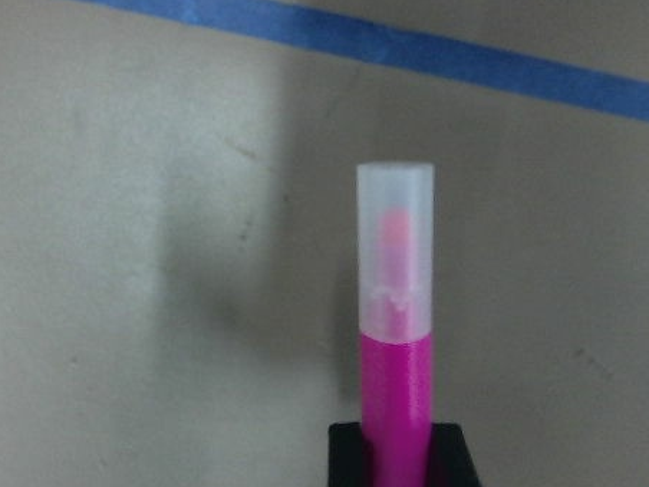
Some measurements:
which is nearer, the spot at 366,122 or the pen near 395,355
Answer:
pen near 395,355
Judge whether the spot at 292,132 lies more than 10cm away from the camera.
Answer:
Yes.
